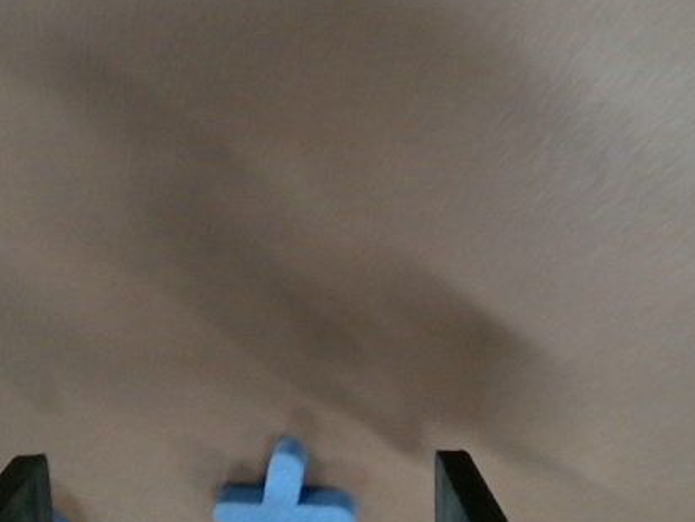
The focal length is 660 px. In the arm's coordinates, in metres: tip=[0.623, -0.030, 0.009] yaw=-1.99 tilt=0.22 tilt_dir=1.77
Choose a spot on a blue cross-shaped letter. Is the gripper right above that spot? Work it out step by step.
Blue cross-shaped letter: pixel (285, 505)
Where the gripper would land: (256, 431)
Offset right in the picture ~ 0.009 m
Offset up in the picture ~ -0.018 m
Picture right, in the arm's axes = (cos(yaw), sin(yaw)) = (cos(-1.99), sin(-1.99)) = (-0.407, -0.913)
Picture up, in the arm's axes = (-sin(yaw), cos(yaw)) = (0.913, -0.407)
Move = offset right * picture right + offset up * picture up = 0.009 * (-0.407, -0.913) + (-0.018) * (0.913, -0.407) = (-0.020, -0.001) m
Target = tip + move = (0.623, -0.030) + (-0.020, -0.001) = (0.603, -0.031) m
Distance to move = sqrt((-0.020)**2 + (-0.001)**2) = 0.02002 m
Lined up (within 0.02 m)? 0.02002 >= 0.02, so no
